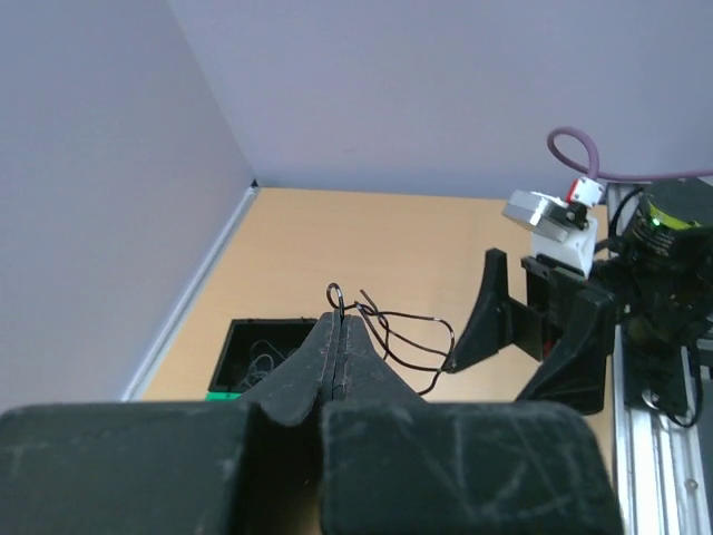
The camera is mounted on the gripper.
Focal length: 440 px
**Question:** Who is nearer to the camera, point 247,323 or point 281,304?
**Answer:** point 247,323

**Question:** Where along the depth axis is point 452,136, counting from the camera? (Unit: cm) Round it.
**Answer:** 77

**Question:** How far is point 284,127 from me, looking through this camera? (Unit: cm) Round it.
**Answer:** 87

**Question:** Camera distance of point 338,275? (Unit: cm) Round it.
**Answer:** 80

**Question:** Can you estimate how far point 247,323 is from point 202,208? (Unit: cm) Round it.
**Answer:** 31

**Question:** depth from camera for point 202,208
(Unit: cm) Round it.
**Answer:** 86

